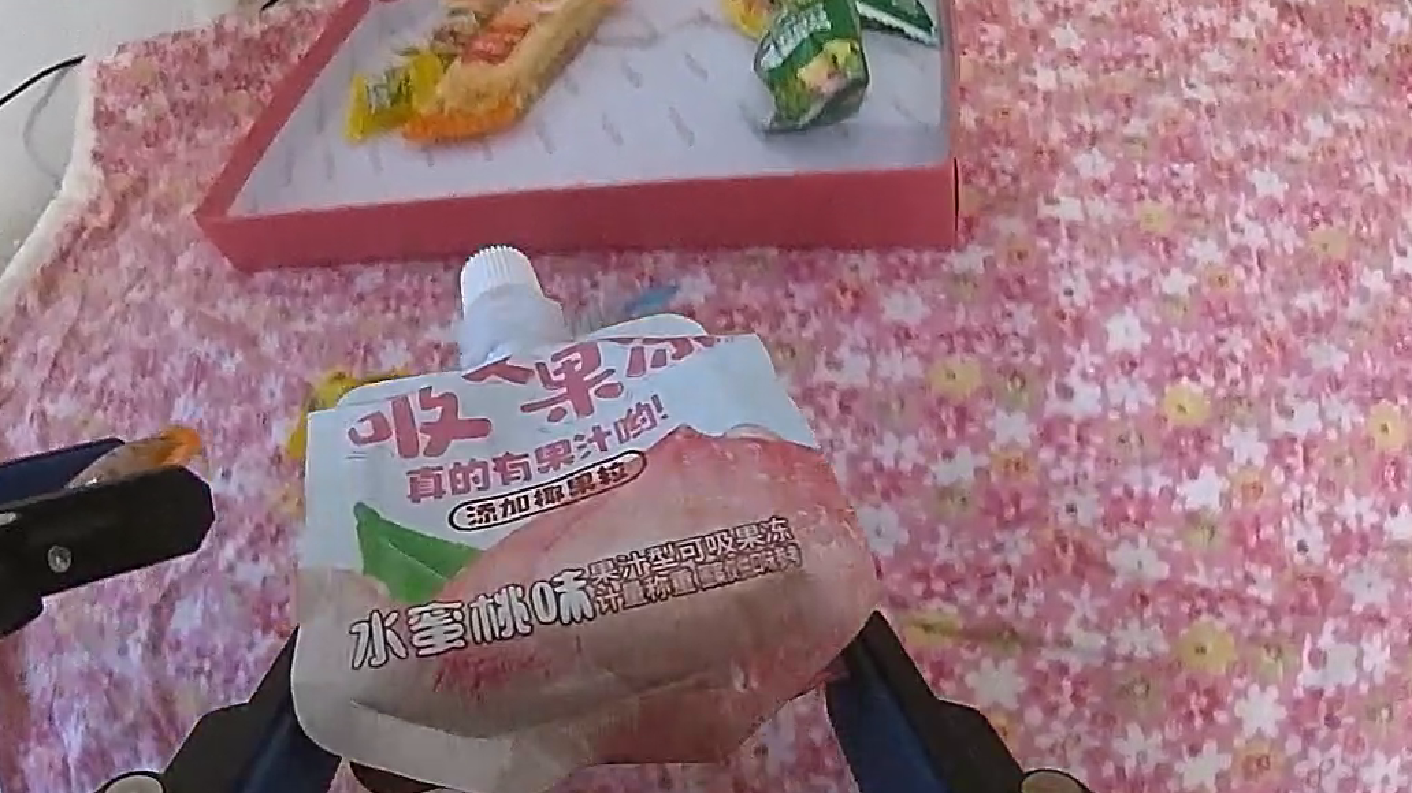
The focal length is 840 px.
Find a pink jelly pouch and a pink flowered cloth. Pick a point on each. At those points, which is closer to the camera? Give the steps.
Pink jelly pouch: at (584, 553), depth ≈ 9.2 cm
Pink flowered cloth: at (1269, 460), depth ≈ 15.2 cm
Compare the depths: 9.2 < 15.2
Answer: pink jelly pouch
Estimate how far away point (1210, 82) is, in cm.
22.2
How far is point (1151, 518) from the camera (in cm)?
15.7
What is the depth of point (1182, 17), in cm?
23.7
